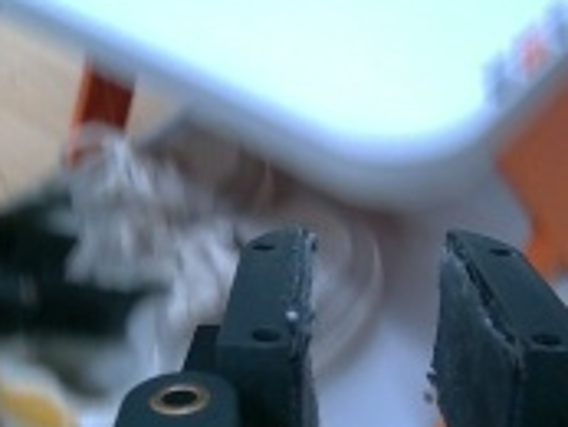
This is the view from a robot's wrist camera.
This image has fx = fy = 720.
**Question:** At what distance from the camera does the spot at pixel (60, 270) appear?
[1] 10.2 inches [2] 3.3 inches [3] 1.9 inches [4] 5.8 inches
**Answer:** 1

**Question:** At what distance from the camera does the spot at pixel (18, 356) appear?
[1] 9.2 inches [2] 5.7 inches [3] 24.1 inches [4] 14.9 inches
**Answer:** 1

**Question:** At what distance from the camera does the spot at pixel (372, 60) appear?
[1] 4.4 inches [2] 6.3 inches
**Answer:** 2

